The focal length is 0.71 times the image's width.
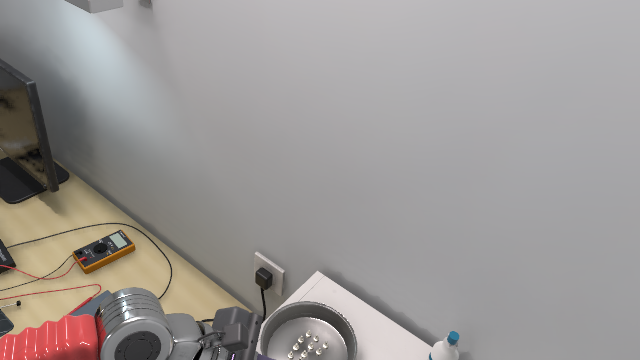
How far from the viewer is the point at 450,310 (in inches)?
28.98

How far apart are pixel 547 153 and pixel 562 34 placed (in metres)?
0.133

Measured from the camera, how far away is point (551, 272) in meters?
0.594

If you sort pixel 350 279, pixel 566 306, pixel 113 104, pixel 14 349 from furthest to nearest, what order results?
1. pixel 113 104
2. pixel 350 279
3. pixel 566 306
4. pixel 14 349

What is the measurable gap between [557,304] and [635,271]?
0.369 ft

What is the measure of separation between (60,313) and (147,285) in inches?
7.77

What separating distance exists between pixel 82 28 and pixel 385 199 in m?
0.810

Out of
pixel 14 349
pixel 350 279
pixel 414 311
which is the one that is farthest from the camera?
pixel 350 279

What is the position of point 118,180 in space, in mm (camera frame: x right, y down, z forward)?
(-571, 1, 1306)

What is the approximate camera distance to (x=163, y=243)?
127.9cm

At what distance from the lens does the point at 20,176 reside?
141.1cm

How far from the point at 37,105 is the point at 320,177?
0.757 meters

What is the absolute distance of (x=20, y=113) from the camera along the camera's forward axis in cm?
113.8

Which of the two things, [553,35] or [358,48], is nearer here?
[553,35]

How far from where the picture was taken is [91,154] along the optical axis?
4.398ft

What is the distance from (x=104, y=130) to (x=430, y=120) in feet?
3.086

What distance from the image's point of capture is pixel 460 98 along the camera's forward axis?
0.562 m

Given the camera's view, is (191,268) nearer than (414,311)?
No

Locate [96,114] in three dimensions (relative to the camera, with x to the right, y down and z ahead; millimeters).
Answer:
(-582, -170, 1200)

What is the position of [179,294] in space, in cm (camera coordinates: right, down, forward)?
(-35.2, 28.7, 115.5)

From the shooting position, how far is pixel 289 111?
755 mm

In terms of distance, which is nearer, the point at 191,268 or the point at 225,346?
the point at 225,346

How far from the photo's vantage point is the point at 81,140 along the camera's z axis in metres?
1.339
